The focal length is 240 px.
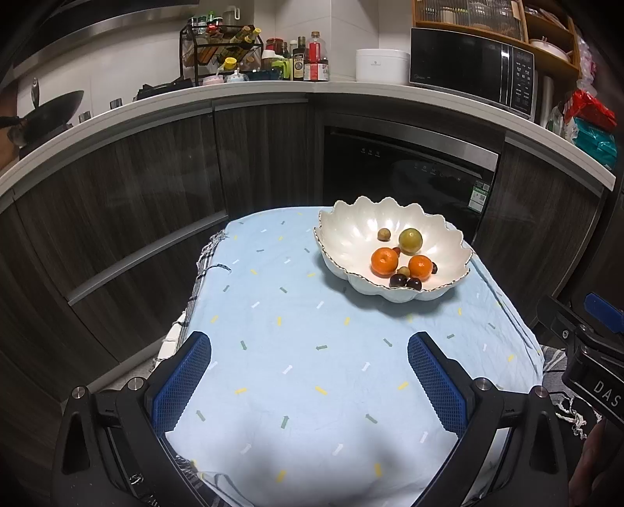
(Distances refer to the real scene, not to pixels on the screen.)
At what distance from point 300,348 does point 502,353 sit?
0.307 meters

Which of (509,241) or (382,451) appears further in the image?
(509,241)

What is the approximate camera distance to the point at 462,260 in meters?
0.353

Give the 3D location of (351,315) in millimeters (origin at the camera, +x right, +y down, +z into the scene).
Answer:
(62, 73, 338)

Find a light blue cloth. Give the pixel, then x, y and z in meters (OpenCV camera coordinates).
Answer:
(312, 351), at (0.005, 0.111, 0.293)

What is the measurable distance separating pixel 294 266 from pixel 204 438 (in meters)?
0.309

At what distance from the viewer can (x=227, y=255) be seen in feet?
1.441

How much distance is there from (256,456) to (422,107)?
2.573 ft

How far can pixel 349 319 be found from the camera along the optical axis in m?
0.332

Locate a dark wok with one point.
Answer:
(50,113)

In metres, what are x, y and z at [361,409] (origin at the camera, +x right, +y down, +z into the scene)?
(0.059, 0.161, 0.228)

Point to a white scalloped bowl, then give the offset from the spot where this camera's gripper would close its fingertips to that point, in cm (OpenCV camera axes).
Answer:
[350,234], offset (8.6, -9.7, 34.7)

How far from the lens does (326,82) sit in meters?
0.618

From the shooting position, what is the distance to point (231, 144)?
23.71 inches

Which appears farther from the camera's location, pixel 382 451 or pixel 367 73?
pixel 367 73

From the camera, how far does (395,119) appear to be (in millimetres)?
569

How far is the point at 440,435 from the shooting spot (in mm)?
188

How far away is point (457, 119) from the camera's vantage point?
438 mm

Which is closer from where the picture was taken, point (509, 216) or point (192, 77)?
point (509, 216)

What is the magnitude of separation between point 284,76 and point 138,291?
37.86 inches
